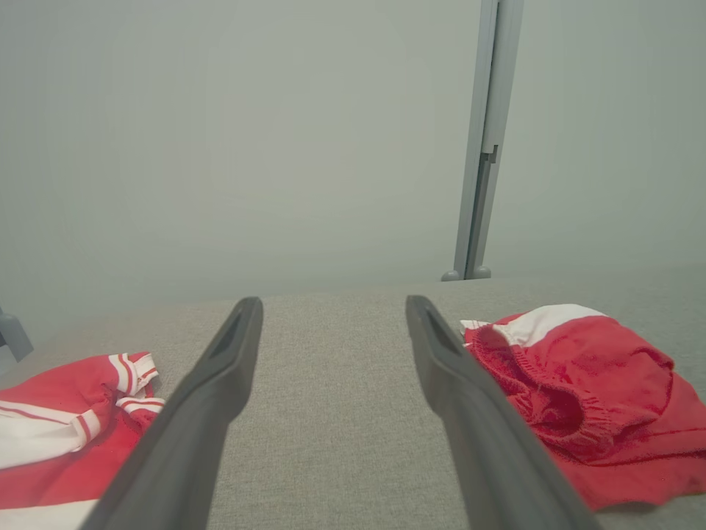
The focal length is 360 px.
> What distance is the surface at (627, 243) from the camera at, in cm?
83.9 cm
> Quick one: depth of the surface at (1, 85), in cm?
54.0 cm
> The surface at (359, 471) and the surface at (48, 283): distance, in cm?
76.3 cm
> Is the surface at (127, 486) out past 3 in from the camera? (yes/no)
no
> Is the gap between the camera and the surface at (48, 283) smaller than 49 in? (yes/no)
yes
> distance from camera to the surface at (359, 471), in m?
0.236 m
